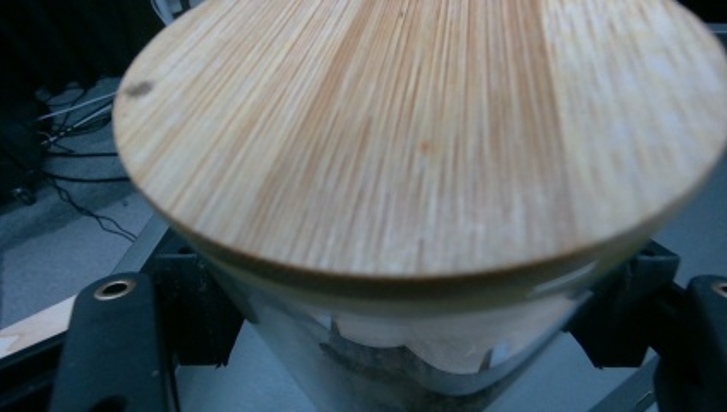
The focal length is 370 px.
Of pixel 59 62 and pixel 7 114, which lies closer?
pixel 7 114

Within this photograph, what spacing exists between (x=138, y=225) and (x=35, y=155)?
0.554 m

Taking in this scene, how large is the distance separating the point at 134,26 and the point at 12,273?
1.131 meters

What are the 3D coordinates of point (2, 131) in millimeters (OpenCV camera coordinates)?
(-1227, -255, 1257)

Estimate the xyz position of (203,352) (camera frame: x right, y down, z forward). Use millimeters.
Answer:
(-36, 32, 82)

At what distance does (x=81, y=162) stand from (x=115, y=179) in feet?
0.688

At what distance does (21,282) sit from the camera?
1.156 metres

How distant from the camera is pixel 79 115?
163.2 centimetres

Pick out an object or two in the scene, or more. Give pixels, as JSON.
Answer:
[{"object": "bamboo lid", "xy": [412, 129]}]

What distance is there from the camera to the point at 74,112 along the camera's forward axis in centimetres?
164.4

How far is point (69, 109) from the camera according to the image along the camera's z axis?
1.618m

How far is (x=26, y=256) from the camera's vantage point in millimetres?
1217

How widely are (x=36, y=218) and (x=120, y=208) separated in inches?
11.87

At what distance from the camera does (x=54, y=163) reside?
147.2 centimetres

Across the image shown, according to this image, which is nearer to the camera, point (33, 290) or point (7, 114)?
point (33, 290)

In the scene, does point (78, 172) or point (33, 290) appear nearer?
point (33, 290)

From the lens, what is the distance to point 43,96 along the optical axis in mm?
1678

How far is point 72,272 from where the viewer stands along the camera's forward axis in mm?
1168
